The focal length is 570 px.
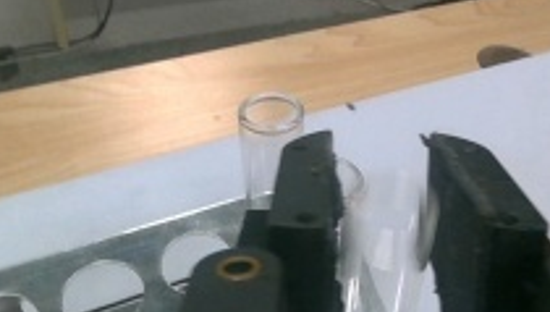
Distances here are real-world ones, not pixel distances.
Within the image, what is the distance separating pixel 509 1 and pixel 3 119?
15.17 inches

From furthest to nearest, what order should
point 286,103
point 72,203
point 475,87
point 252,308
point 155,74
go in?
point 155,74, point 475,87, point 72,203, point 286,103, point 252,308

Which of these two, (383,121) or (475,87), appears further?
(475,87)

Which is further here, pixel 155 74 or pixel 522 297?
pixel 155 74

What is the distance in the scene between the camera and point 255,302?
0.065 meters

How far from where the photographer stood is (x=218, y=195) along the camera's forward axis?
0.857ft

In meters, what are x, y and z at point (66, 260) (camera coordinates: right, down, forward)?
(-0.051, 0.026, 0.144)

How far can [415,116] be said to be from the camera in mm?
311

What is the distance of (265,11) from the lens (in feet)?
5.622

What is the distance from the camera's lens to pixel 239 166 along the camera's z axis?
0.905 feet

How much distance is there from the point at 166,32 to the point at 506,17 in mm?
1277

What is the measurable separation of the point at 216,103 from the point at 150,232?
198mm

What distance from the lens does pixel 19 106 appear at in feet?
1.086

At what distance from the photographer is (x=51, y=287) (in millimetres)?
138

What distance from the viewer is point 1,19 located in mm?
1624

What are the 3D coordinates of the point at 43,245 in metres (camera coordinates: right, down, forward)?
(-0.093, 0.036, 0.237)

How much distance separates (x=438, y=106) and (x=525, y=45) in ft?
0.464

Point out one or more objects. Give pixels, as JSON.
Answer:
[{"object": "clear tube", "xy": [378, 253]}]
